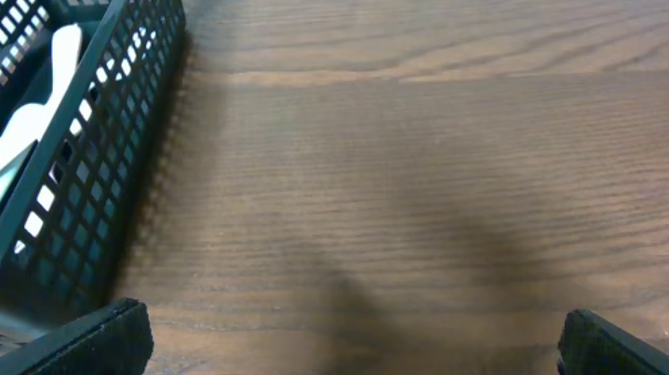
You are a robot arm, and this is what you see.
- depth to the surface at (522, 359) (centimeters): 19.3
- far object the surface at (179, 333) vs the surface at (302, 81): surface at (302, 81)
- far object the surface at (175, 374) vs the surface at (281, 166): surface at (281, 166)
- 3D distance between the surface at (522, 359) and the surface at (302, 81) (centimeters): 21.9
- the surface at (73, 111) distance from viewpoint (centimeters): 18.2
